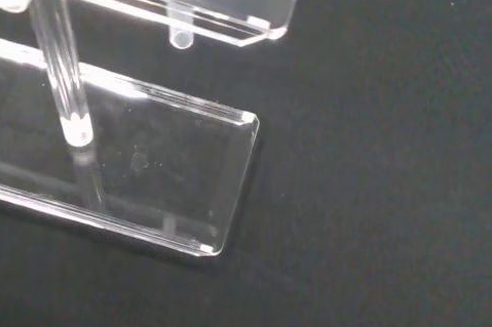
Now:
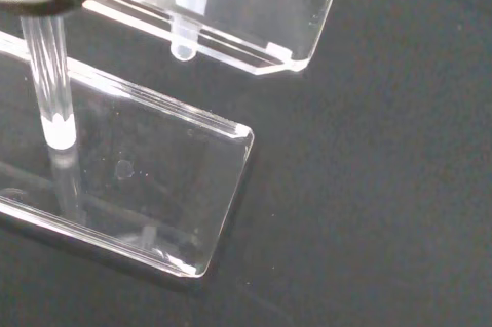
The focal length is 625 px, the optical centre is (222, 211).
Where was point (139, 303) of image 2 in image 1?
[161, 283]
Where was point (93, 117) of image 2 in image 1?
[108, 115]
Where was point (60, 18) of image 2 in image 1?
[68, 22]
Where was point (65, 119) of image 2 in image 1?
[81, 117]
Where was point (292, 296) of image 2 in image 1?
[304, 269]
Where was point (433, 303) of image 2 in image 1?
[441, 267]
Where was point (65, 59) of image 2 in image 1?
[77, 61]
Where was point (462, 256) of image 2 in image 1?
[467, 221]
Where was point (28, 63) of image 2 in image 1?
[45, 70]
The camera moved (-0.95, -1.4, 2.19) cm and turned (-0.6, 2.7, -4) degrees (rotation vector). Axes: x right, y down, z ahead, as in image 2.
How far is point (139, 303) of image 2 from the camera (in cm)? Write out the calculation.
Match in image 1: (161, 283)
Lens distortion: small
With the camera's turn undone = (161, 283) rotated by (0.6, -2.7, 4) degrees = (127, 271)
Parallax in y = 271 − 303 = -32 px
Pixels from centre = 271 − 211 = 60 px
Depth = (focal length × move down − pixels from centre × move ahead) ÷ parallax = (625 × (-1.4) − 60 × 2.19) ÷ (-32) = (-875 − 131.4) ÷ (-32) = -1006.4 ÷ (-32) = 31.4 cm
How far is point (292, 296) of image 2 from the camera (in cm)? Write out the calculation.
Match in image 1: (304, 269)
Lens distortion: small
With the camera's turn undone = (304, 269) rotated by (0.6, -2.7, 4) degrees = (270, 267)
Parallax in y = 267 − 296 = -29 px
Pixels from centre = 267 − 211 = 56 px
Depth = (focal length × move down − pixels from centre × move ahead) ÷ parallax = (625 × (-1.4) − 56 × 2.19) ÷ (-29) = (-875 − 122.64) ÷ (-29) = -997.64 ÷ (-29) = 34.4 cm
